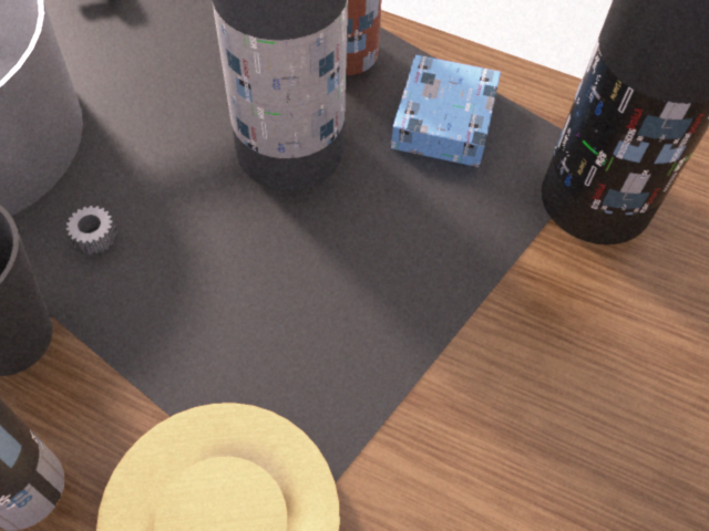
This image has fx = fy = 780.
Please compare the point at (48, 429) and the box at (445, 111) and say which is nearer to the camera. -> The point at (48, 429).
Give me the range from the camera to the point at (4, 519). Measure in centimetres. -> ~45.3 cm.
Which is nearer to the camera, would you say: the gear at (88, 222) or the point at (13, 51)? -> The gear at (88, 222).
